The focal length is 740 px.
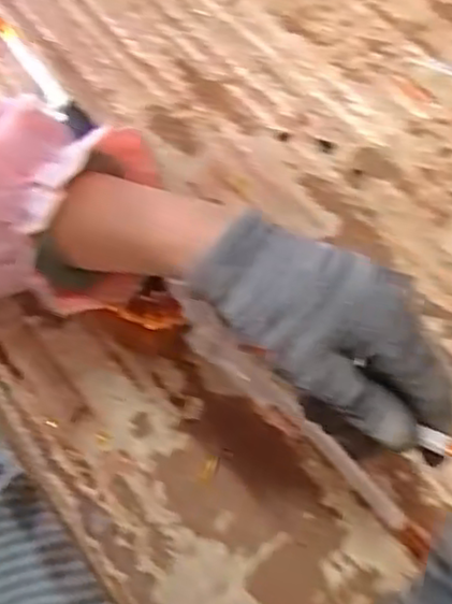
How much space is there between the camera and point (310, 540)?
0.383m

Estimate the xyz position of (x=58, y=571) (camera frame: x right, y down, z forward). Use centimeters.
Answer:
(-11.0, 17.5, 49.8)

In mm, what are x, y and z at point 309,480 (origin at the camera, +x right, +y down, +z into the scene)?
(44, 93, 397)

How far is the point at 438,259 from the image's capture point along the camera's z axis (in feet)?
1.558

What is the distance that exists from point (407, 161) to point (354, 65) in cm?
9.8

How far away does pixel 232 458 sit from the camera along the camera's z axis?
15.70 inches

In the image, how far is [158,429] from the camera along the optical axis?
1.330ft

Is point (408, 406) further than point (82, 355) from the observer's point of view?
No

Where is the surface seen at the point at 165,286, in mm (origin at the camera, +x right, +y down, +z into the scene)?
(-32, -8, 393)

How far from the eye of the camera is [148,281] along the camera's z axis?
0.392 meters

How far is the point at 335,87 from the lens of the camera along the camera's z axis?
0.542 metres

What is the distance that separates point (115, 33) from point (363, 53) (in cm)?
19.3

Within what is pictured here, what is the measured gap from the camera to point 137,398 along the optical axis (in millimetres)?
414

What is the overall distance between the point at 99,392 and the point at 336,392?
154mm

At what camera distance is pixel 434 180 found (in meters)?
0.500

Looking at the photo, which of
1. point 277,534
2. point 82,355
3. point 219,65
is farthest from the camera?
point 219,65

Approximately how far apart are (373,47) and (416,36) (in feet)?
0.127

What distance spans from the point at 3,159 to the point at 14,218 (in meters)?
0.032

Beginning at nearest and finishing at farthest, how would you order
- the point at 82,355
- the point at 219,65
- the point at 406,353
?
the point at 406,353 → the point at 82,355 → the point at 219,65

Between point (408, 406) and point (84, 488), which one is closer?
point (408, 406)

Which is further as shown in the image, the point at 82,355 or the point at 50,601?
the point at 50,601

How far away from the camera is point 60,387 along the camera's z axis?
1.375 feet

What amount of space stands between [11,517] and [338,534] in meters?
0.238
